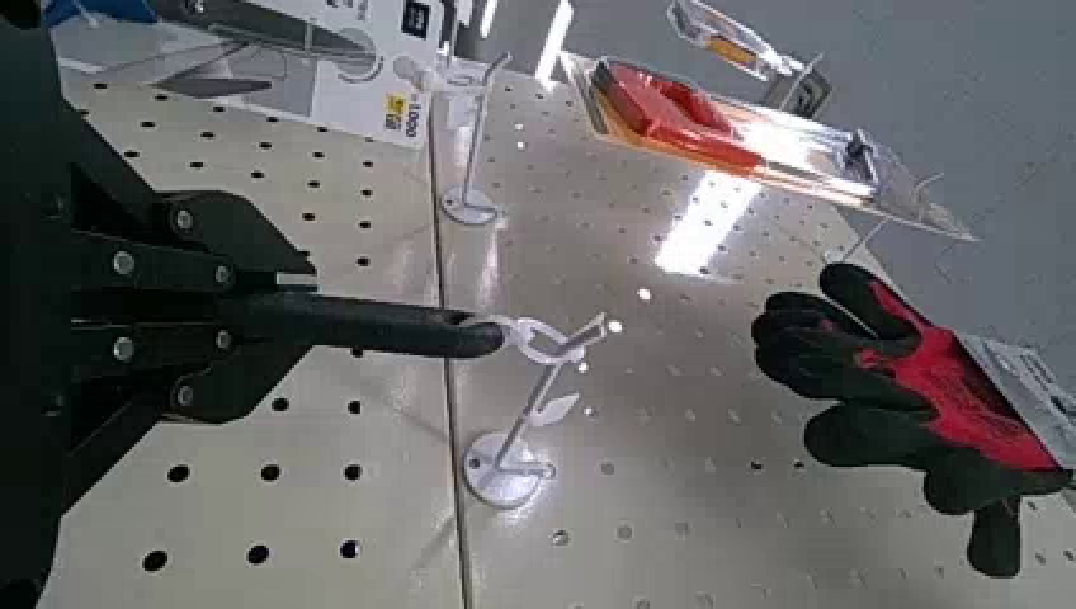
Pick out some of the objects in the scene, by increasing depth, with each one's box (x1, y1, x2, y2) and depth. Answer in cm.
- white pegboard hook: [464, 312, 607, 510], 22.8 cm
- white product box: [53, 0, 444, 150], 25.8 cm
- red packaged tool: [594, 61, 764, 173], 30.7 cm
- white pegboard hook: [439, 53, 513, 226], 33.8 cm

